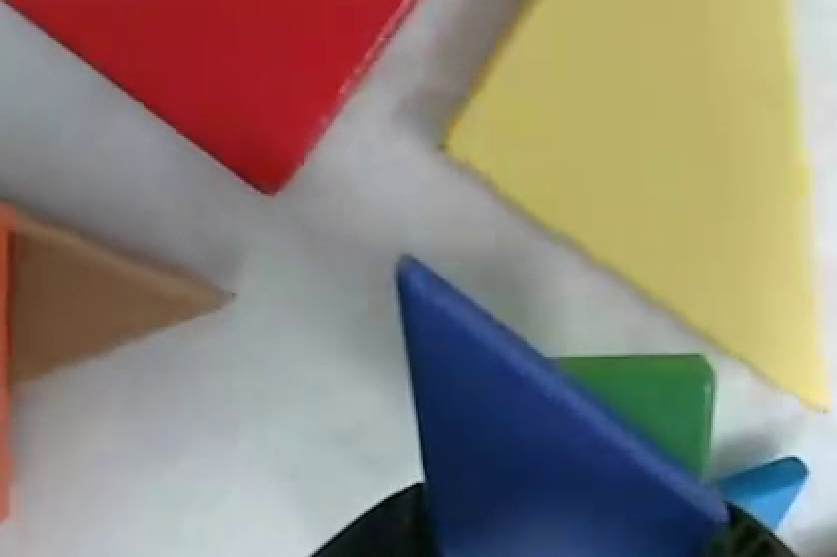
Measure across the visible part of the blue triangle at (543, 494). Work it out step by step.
True span: about 3.4 cm
Edges: (430, 512), (685, 472)
Span in the image = sqrt((685 - 430)^2 + (512 - 472)^2) = 258 px
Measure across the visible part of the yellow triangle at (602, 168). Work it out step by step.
True span: about 4.3 cm
Edges: (489, 179), (801, 149)
Span in the image = sqrt((801 - 489)^2 + (179 - 149)^2) = 313 px
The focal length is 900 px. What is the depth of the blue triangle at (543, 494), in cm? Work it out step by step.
Depth = focal length * true span / span in the image = 900 * 3.4 / 258 = 11.9 cm
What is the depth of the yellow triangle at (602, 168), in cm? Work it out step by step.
Depth = focal length * true span / span in the image = 900 * 4.3 / 313 = 12.4 cm
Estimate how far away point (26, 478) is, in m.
0.138
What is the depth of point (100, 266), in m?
0.120
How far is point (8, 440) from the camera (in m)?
0.129
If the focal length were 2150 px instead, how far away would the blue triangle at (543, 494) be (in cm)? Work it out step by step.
Depth = focal length * true span / span in the image = 2150 * 3.4 / 258 = 28.3 cm
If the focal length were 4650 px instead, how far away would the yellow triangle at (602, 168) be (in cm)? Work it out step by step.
Depth = focal length * true span / span in the image = 4650 * 4.3 / 313 = 63.9 cm
